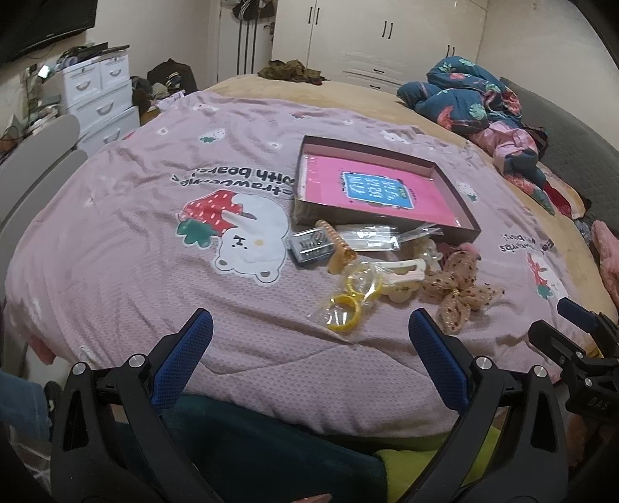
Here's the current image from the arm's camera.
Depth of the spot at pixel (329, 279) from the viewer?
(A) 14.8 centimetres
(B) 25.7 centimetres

(B) 25.7 centimetres

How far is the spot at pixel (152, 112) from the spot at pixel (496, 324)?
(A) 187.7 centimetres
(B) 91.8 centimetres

(A) 187.7 centimetres

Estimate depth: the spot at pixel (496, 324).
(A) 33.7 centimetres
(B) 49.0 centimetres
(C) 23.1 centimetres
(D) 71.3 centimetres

(C) 23.1 centimetres

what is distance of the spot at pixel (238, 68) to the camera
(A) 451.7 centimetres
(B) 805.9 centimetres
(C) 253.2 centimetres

(C) 253.2 centimetres

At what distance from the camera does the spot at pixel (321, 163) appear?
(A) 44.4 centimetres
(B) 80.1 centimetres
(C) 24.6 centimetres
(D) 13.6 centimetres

(A) 44.4 centimetres

